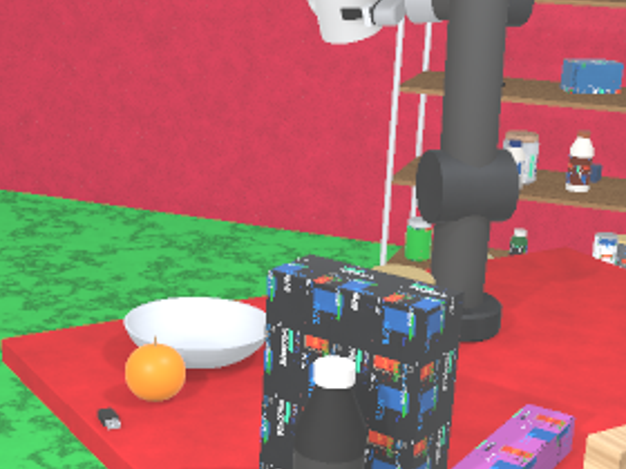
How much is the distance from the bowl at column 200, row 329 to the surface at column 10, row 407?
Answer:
A straight line from the bowl at column 200, row 329 to the surface at column 10, row 407 would be 144.8 centimetres long.
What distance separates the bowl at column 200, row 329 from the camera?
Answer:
The z-distance from the camera to the bowl at column 200, row 329 is 134.6 centimetres.
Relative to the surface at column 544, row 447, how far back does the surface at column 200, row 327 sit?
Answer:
Taking the surface at column 544, row 447 as the reference, the surface at column 200, row 327 is farther away by 29.5 centimetres.
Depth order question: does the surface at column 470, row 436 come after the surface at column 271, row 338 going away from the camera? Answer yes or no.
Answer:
Yes.
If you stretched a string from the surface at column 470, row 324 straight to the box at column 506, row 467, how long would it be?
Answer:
Measured point to point, the surface at column 470, row 324 and the box at column 506, row 467 are 37.4 centimetres apart.
